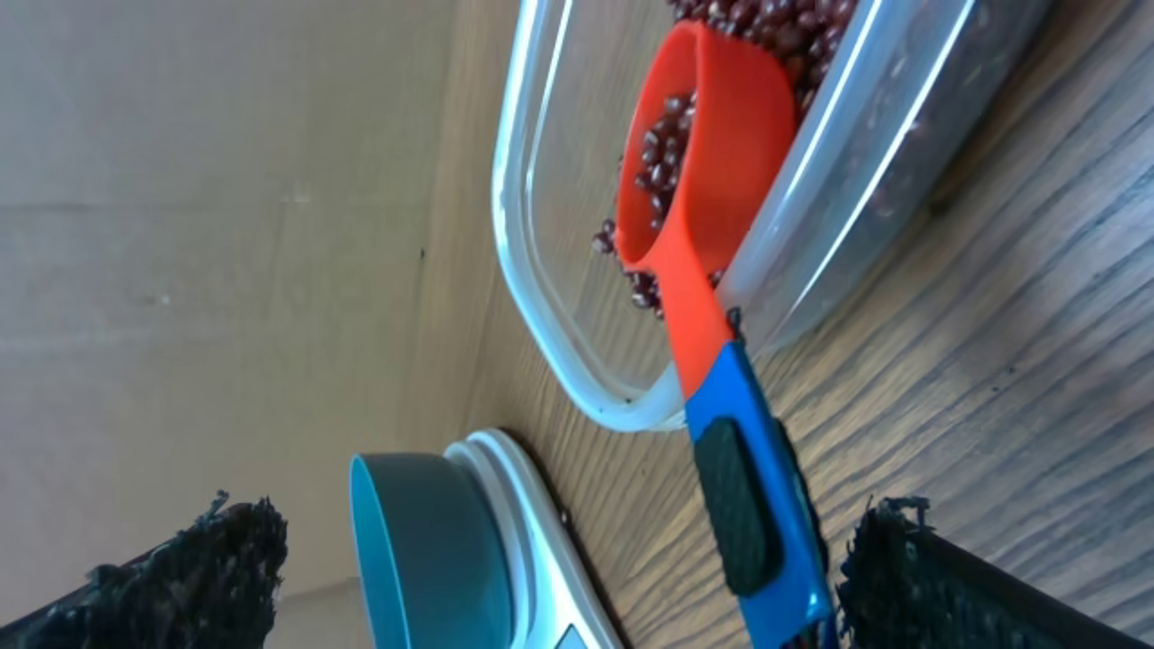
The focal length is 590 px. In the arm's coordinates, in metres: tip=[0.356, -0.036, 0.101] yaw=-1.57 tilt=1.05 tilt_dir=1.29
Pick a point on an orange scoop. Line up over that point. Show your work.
Orange scoop: at (711, 63)
Spot straight below the gripper: (950, 415)
Gap right in the image ≈ -0.029 m
Gap up in the image ≈ 0.084 m
Image right, in the arm's axes = (cos(yaw), sin(yaw)) = (cos(-1.57), sin(-1.57)) = (0.001, -1.000)
Image up, in the arm's axes = (-sin(yaw), cos(yaw)) = (1.000, 0.001)
Move = gap right * image right + gap up * image up = -0.029 * (0.001, -1.000) + 0.084 * (1.000, 0.001) = (0.084, 0.029) m
Target = tip + move = (0.356, -0.036) + (0.084, 0.029) = (0.440, -0.007) m
Length of the move = sqrt(0.084^2 + 0.029^2) = 0.089 m
Lined up to begin with (within 0.02 m)? 0.089 >= 0.02, so no
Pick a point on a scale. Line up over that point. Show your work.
Scale: at (559, 612)
Spot straight below the gripper: (950, 415)
Gap right in the image ≈ -0.178 m
Gap up in the image ≈ -0.167 m
Image right, in the arm's axes = (cos(yaw), sin(yaw)) = (cos(-1.57), sin(-1.57)) = (0.001, -1.000)
Image up, in the arm's axes = (-sin(yaw), cos(yaw)) = (1.000, 0.001)
Move = gap right * image right + gap up * image up = -0.178 * (0.001, -1.000) + (-0.167) * (1.000, 0.001) = (-0.167, 0.178) m
Target = tip + move = (0.356, -0.036) + (-0.167, 0.178) = (0.189, 0.142) m
Length of the move = sqrt((-0.167)^2 + 0.178^2) = 0.244 m
Lined up to begin with (within 0.02 m)? 0.244 >= 0.02, so no
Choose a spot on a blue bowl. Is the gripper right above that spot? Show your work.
Blue bowl: at (430, 552)
Spot straight below the gripper: (950, 415)
Gap right in the image ≈ -0.205 m
Gap up in the image ≈ -0.125 m
Image right, in the arm's axes = (cos(yaw), sin(yaw)) = (cos(-1.57), sin(-1.57)) = (0.001, -1.000)
Image up, in the arm's axes = (-sin(yaw), cos(yaw)) = (1.000, 0.001)
Move = gap right * image right + gap up * image up = -0.205 * (0.001, -1.000) + (-0.125) * (1.000, 0.001) = (-0.125, 0.205) m
Target = tip + move = (0.356, -0.036) + (-0.125, 0.205) = (0.231, 0.169) m
Length of the move = sqrt((-0.125)^2 + 0.205^2) = 0.240 m
Lined up (within 0.02 m)? 0.240 >= 0.02, so no
